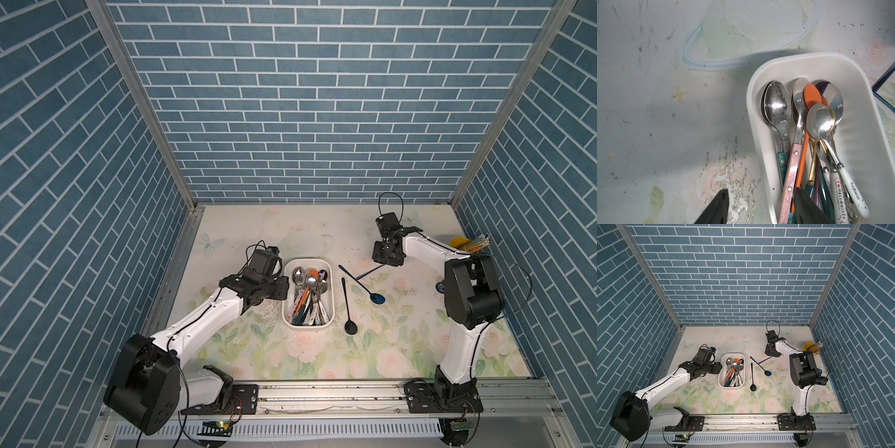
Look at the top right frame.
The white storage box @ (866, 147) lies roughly 0.178 m from the fingertips.
